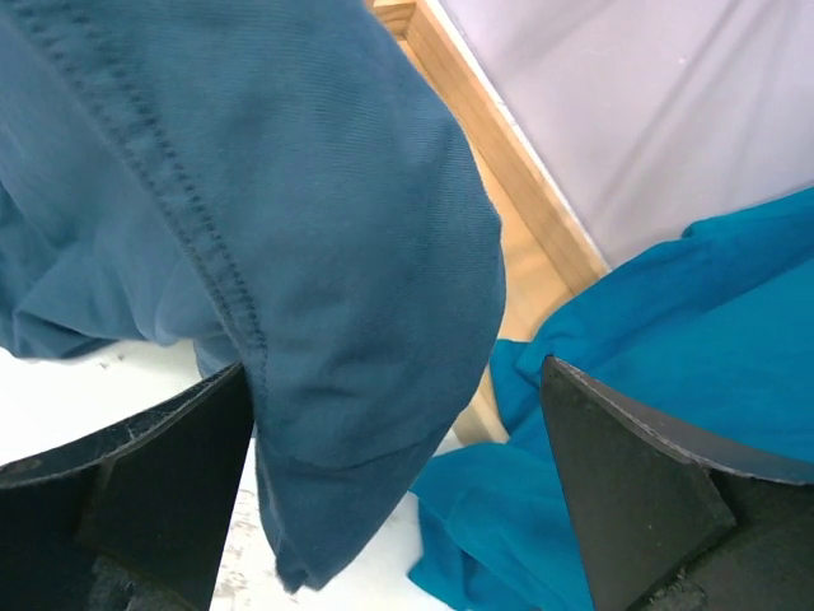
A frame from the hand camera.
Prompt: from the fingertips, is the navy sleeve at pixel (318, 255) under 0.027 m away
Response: Nope.

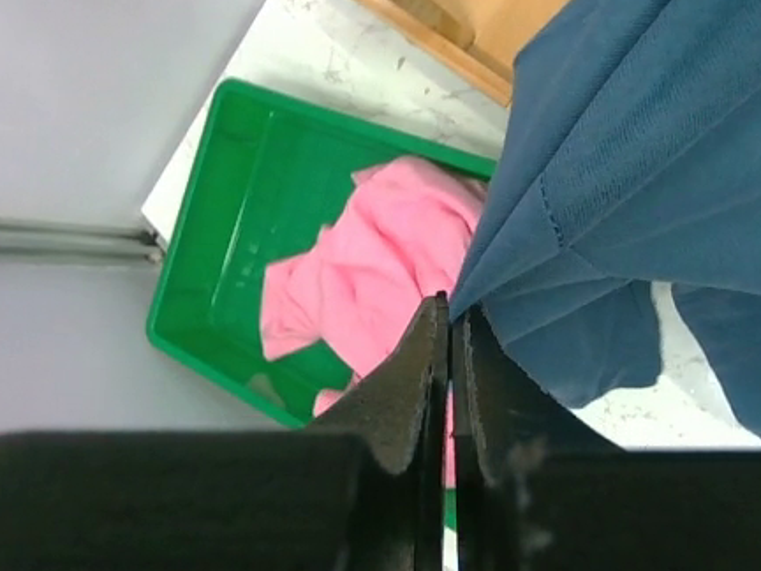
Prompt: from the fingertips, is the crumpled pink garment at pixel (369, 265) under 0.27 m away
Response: Nope.

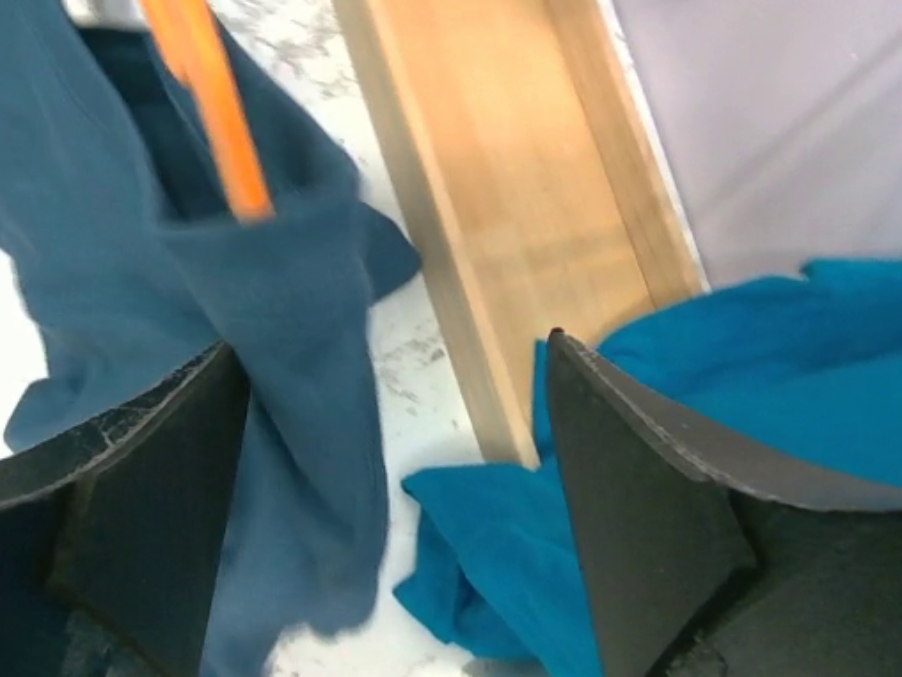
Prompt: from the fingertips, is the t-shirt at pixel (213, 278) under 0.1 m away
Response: Yep.

